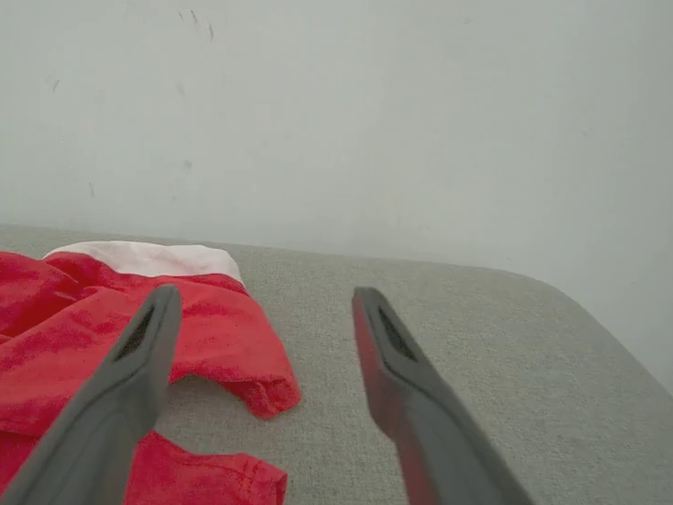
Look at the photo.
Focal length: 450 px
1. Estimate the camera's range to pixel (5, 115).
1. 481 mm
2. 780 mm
1
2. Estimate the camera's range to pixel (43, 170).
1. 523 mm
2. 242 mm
1
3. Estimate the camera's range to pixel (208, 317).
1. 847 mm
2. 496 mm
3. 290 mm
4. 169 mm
3
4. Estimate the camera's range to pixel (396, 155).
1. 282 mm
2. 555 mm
2
